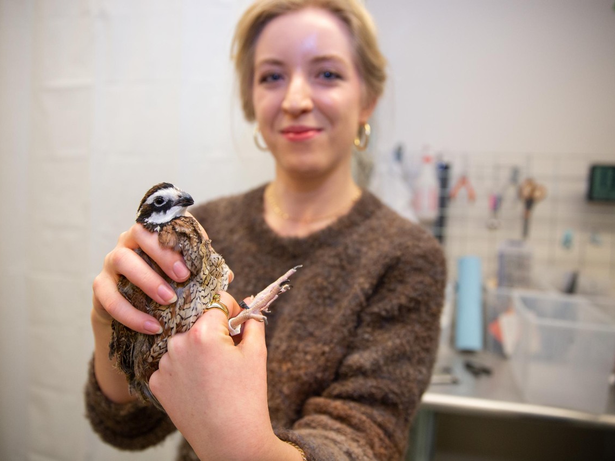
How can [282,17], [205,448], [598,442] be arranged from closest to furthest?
[205,448]
[282,17]
[598,442]

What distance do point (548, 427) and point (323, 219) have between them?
156 centimetres

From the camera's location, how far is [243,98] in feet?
2.21

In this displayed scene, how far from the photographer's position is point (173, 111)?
578mm

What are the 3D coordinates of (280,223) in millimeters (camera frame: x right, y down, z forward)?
(-47, -13, 664)

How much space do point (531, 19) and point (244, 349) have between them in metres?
1.27

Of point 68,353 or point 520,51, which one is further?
point 520,51

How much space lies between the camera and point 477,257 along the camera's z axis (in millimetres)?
1517

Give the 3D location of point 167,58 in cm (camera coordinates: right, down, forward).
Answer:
(-21, -26, 55)

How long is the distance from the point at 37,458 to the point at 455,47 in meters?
1.55

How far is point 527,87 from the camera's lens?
50.6 inches

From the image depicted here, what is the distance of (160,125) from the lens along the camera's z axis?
0.57 meters

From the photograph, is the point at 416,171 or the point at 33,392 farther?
the point at 416,171

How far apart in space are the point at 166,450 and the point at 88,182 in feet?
1.61

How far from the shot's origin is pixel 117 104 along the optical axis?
53 cm

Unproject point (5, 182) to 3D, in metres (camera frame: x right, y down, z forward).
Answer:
(-0.49, -0.08, 0.60)

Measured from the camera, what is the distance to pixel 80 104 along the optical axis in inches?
20.8

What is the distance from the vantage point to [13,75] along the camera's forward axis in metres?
0.55

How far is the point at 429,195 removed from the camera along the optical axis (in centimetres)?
153

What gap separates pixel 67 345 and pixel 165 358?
33cm

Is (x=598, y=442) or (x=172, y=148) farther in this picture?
(x=598, y=442)

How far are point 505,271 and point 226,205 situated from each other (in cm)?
122

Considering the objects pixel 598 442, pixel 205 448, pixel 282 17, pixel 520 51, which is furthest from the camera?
pixel 598 442
